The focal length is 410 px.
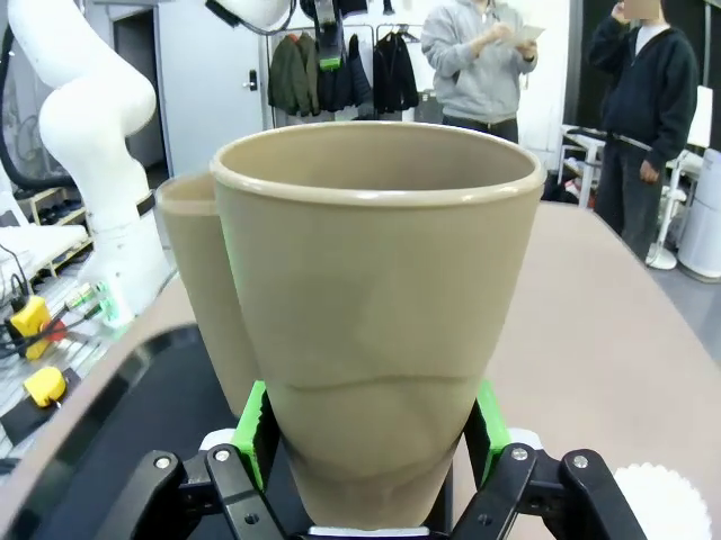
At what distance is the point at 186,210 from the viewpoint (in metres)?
0.179

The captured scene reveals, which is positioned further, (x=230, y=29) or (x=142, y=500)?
(x=230, y=29)

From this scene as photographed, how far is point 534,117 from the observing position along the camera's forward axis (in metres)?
3.484

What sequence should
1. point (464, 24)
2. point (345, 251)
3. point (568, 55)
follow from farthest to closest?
point (568, 55) > point (464, 24) > point (345, 251)

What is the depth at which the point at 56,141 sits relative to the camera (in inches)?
15.58

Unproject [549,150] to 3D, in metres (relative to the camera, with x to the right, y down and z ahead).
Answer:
(1.834, -1.296, 3.625)

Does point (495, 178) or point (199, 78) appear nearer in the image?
point (495, 178)

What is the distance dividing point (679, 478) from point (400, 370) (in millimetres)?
267

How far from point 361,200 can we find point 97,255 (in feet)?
2.138

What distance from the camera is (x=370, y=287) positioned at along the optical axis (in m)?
0.072

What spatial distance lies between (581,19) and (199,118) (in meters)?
3.934

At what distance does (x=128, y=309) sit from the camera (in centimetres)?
57.9

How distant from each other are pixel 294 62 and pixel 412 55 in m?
1.073

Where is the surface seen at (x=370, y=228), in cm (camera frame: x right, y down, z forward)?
(0.1, -0.8, 6.6)

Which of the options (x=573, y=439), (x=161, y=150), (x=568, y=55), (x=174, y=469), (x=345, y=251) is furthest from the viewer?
(x=161, y=150)

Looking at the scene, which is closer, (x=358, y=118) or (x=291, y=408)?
(x=291, y=408)

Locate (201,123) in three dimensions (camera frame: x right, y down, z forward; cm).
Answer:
(-167.7, -163.8, 380.0)

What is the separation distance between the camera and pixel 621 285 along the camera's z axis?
0.421m

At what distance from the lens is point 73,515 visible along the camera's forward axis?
0.606ft

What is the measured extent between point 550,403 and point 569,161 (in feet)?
9.753

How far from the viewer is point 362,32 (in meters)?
3.233

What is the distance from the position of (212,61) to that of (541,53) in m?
3.164

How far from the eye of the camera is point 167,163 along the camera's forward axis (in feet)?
13.556
